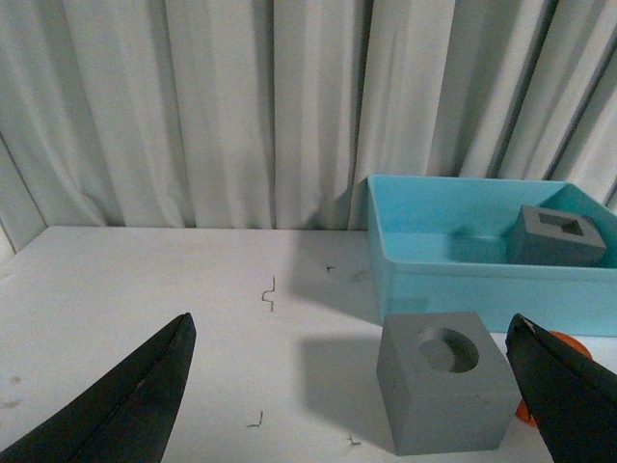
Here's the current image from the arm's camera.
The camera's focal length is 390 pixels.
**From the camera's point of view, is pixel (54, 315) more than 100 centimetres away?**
nope

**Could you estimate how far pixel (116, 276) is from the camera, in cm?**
54.1 centimetres from the camera.

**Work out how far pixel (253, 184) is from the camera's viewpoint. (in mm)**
Approximately 601 millimetres.

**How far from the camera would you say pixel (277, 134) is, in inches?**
21.5 inches from the camera.

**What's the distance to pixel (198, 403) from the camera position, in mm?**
About 374 millimetres from the camera.

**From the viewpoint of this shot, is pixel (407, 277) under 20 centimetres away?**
nope

